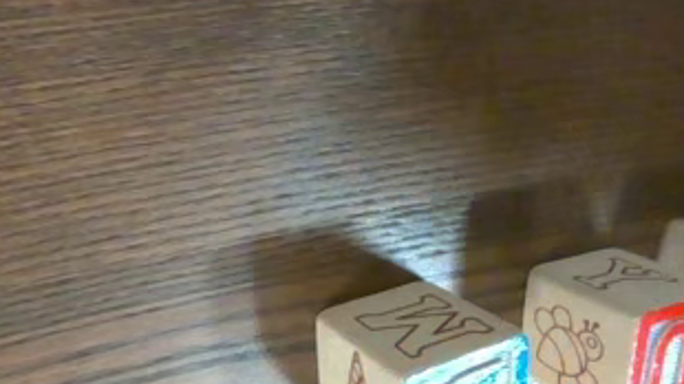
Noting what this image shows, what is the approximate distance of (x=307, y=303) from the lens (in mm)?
152

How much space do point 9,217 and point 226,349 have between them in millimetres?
52

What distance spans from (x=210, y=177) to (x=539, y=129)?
82 mm

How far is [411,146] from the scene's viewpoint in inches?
6.18

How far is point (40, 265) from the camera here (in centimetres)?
11.9

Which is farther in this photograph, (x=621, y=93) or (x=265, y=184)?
(x=621, y=93)

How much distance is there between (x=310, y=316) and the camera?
15.3 centimetres

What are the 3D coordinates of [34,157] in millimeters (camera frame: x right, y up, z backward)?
(-52, 6, -115)

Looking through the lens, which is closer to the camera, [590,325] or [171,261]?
[171,261]

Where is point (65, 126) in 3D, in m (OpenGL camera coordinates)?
(-0.047, 0.011, -0.117)

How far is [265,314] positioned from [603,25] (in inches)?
4.04

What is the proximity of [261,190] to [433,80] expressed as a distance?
0.145ft

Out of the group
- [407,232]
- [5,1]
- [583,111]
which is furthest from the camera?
[583,111]

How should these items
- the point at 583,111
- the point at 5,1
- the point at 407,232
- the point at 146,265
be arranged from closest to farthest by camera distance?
the point at 5,1 < the point at 146,265 < the point at 407,232 < the point at 583,111

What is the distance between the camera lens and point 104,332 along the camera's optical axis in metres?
0.128

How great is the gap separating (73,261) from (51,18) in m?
0.042

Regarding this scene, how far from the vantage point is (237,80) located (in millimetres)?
132

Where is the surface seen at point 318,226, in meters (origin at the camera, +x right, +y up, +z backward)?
(-0.005, -0.007, -0.149)

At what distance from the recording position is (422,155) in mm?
159

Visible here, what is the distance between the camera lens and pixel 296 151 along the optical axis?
5.60 inches

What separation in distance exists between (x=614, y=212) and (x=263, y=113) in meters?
0.105

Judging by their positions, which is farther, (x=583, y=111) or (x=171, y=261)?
(x=583, y=111)

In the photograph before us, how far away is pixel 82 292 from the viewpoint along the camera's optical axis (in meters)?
0.125
